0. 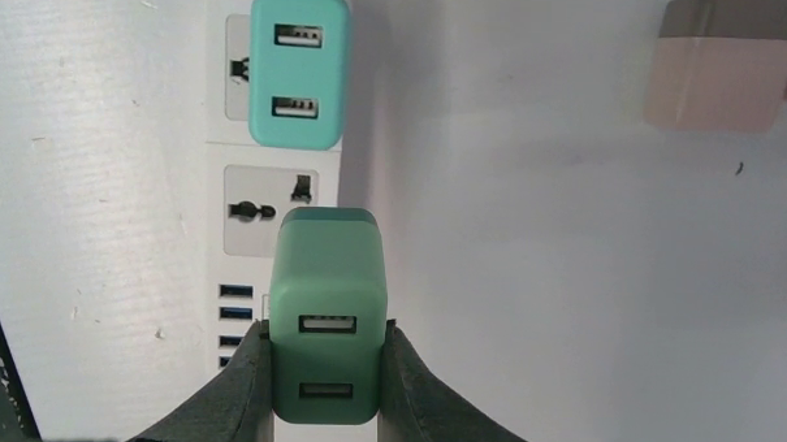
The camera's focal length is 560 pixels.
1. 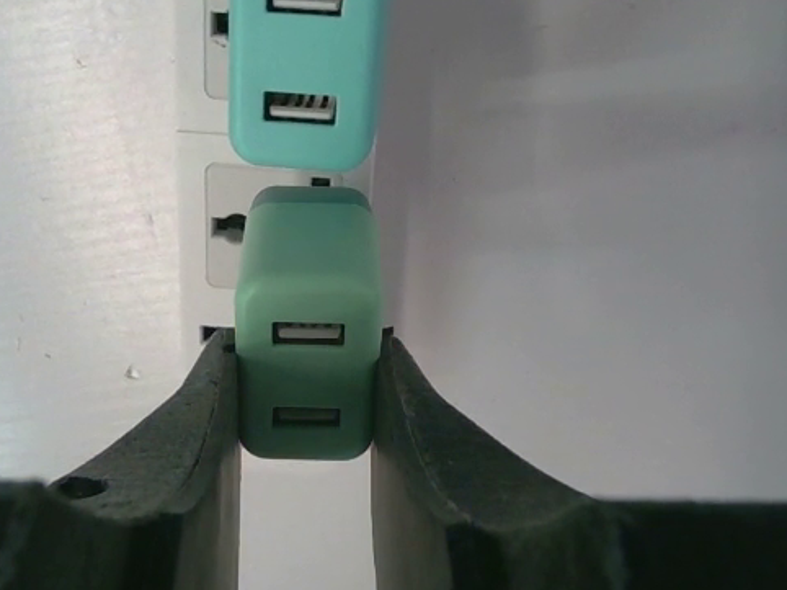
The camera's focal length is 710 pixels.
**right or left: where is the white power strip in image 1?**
Left

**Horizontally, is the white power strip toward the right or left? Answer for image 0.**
Left

